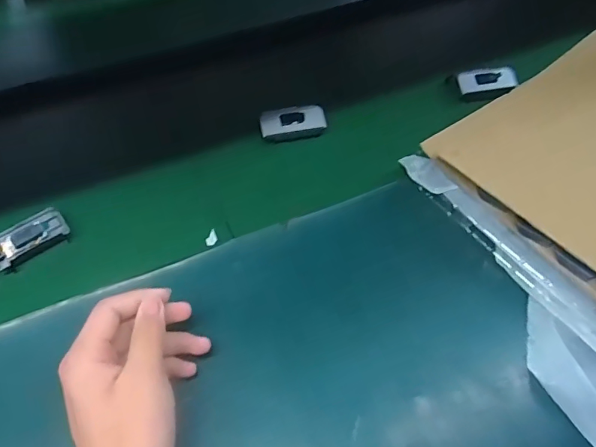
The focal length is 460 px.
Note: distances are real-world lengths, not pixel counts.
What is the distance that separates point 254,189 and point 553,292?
30.1cm

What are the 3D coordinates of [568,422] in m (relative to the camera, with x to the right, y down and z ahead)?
(0.203, 0.150, 0.381)

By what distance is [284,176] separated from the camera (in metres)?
0.524

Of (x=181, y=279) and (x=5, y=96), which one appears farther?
(x=5, y=96)

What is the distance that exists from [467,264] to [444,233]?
36 mm

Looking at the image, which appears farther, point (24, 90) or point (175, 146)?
point (175, 146)

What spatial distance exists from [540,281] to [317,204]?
0.702ft

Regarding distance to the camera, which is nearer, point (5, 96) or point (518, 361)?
point (518, 361)

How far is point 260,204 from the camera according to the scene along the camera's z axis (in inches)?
19.55

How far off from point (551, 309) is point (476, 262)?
0.226 ft

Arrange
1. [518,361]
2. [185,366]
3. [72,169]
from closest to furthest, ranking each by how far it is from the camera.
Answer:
[185,366] < [518,361] < [72,169]

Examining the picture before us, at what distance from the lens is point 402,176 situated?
0.491 meters

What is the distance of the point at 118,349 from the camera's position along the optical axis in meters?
0.321

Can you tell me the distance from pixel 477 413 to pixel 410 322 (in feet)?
0.268

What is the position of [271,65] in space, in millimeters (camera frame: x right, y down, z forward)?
(-65, -375, 1054)

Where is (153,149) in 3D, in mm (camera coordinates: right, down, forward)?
(-249, -128, 755)

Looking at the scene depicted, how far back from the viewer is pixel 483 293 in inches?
17.19

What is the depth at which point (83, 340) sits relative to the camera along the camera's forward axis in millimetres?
299

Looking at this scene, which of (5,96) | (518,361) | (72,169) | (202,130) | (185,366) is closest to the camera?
(185,366)

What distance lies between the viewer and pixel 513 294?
1.430 feet

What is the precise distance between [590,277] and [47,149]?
70.2cm

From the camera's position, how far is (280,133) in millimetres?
521

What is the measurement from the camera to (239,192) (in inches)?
20.17
